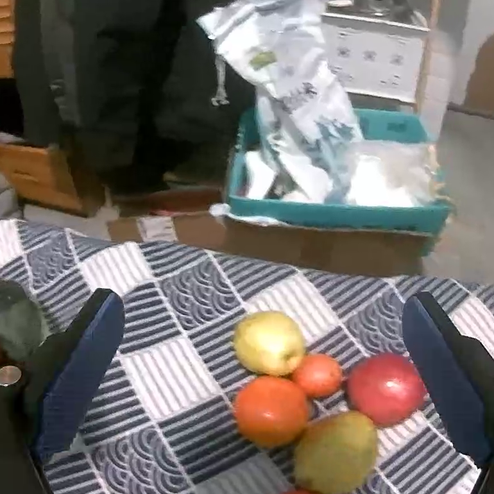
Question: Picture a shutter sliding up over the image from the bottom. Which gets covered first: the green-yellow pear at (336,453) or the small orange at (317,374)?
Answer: the green-yellow pear

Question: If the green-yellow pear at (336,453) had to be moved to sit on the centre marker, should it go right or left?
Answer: left

